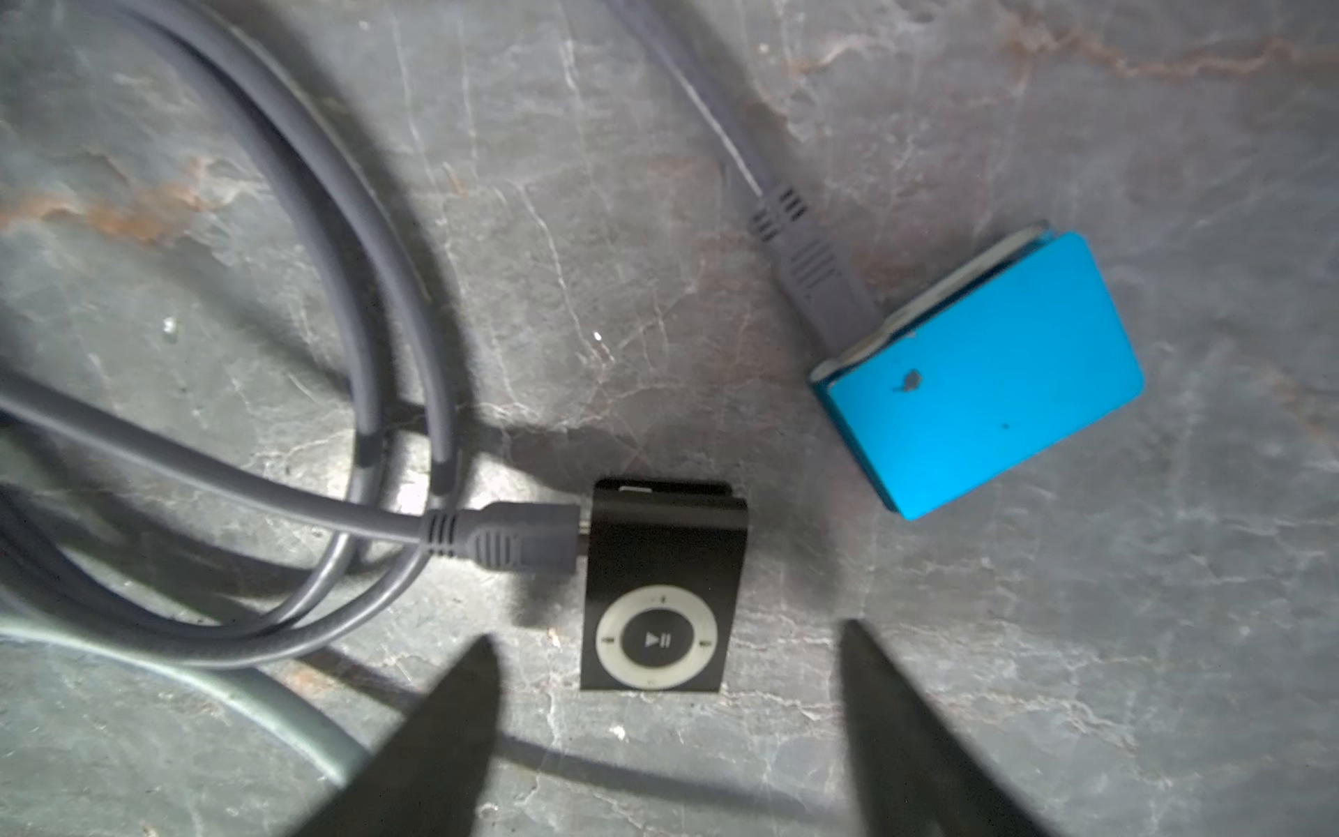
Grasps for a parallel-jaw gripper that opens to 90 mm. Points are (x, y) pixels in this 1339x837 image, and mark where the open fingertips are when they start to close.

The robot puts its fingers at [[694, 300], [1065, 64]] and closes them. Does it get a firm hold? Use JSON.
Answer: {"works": false, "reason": "slips"}

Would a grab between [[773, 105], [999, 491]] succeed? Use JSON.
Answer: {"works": true}

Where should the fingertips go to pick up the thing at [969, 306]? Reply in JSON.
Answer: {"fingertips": [[814, 479], [1096, 220]]}

